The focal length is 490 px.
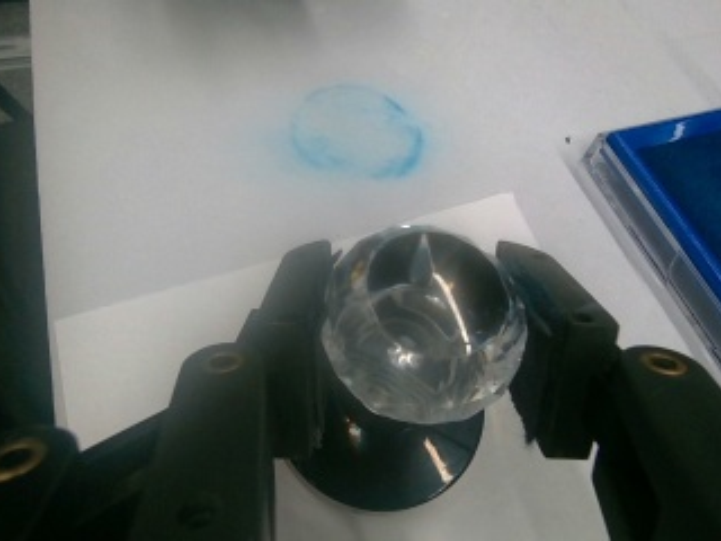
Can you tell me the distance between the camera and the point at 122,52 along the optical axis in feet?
0.610

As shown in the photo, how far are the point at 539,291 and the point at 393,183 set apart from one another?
9.6 centimetres

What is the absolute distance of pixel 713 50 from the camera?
9.05 inches

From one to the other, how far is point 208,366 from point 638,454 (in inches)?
2.30

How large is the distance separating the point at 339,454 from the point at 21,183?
20.6 cm

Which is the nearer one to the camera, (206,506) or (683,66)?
(206,506)

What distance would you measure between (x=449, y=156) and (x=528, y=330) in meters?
0.109

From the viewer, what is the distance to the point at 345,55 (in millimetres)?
199

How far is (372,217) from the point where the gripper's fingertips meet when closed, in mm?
57

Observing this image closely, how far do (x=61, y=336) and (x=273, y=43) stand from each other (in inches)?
5.28

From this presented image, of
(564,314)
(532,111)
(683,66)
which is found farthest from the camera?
(683,66)

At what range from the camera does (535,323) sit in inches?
3.21

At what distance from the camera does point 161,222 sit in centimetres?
15.4

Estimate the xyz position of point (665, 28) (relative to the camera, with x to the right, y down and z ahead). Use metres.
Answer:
(0.150, -0.119, 0.234)

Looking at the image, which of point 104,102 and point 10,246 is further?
point 10,246

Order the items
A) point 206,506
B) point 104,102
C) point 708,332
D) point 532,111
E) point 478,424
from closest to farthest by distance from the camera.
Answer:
point 206,506 < point 478,424 < point 708,332 < point 104,102 < point 532,111

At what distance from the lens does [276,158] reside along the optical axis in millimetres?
170

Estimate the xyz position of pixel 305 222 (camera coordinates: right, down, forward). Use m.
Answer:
(-0.018, -0.016, 0.160)

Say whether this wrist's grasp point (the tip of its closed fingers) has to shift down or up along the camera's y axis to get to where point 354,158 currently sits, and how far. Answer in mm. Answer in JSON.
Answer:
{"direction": "up", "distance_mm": 46}

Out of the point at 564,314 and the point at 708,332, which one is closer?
the point at 564,314

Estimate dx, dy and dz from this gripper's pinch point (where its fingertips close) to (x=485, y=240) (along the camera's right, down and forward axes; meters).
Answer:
(0.030, -0.017, 0.052)

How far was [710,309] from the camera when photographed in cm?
15.0

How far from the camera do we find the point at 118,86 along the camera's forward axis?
0.584 feet

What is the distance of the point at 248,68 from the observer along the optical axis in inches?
7.45

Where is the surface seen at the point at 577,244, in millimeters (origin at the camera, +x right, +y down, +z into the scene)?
(75, -9, 167)

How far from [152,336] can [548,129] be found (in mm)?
162

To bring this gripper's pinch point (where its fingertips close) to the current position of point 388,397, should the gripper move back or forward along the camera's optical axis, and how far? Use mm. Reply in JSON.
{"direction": "back", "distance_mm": 30}
